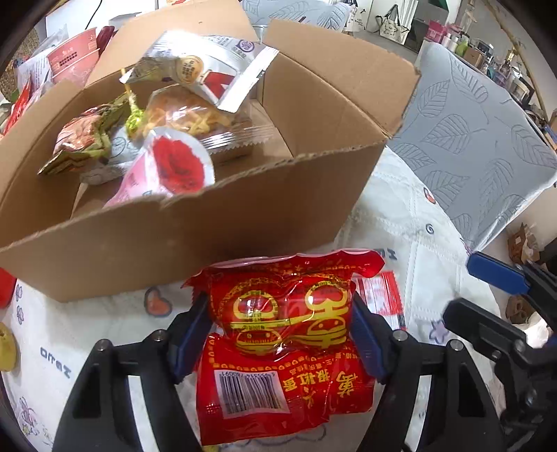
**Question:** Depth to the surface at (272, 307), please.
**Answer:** 3.3 inches.

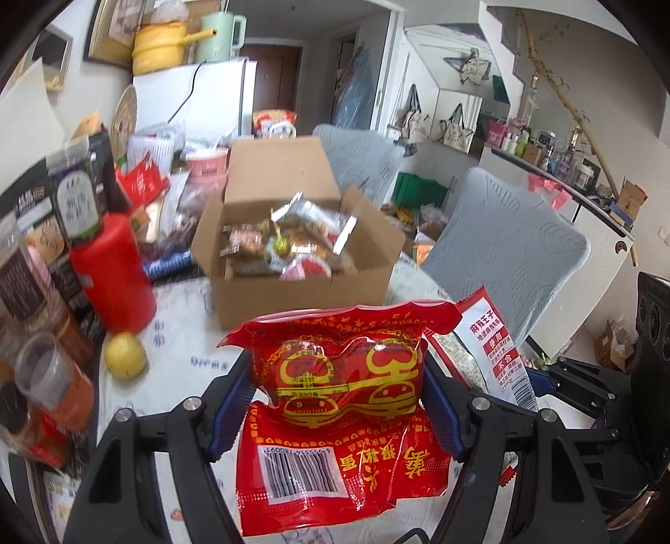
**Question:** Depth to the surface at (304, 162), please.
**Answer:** 20.8 inches.

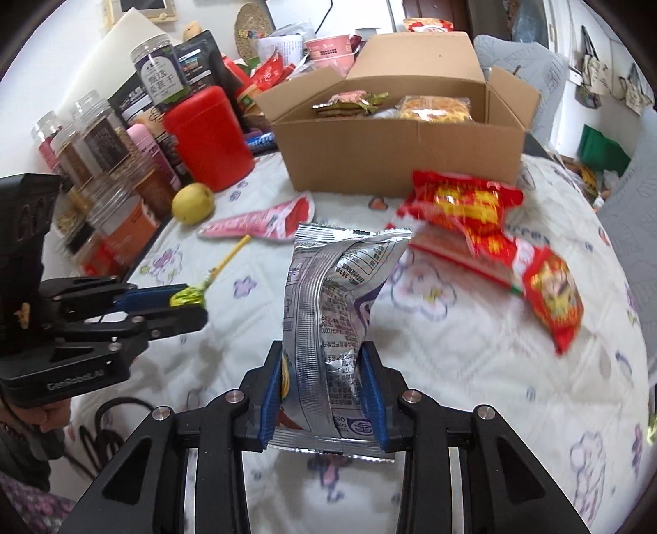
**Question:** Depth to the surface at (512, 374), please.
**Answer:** 4.5 inches.

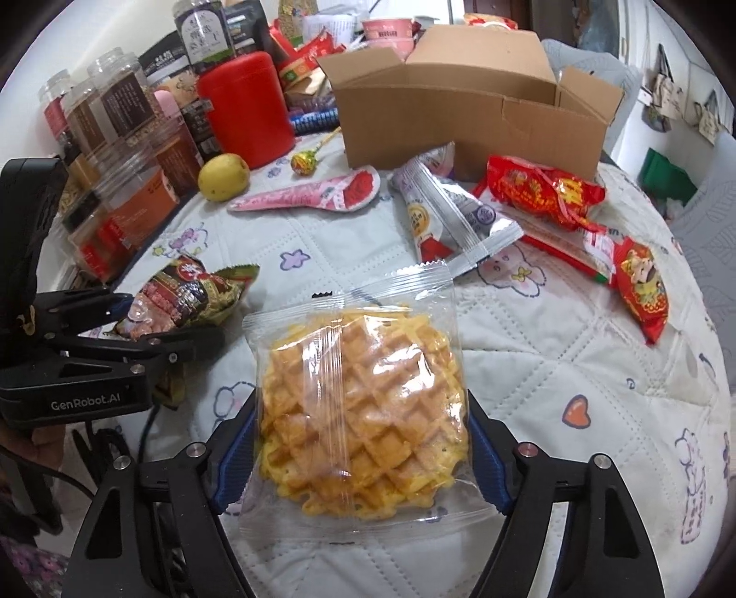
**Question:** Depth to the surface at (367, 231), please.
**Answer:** 7.7 inches.

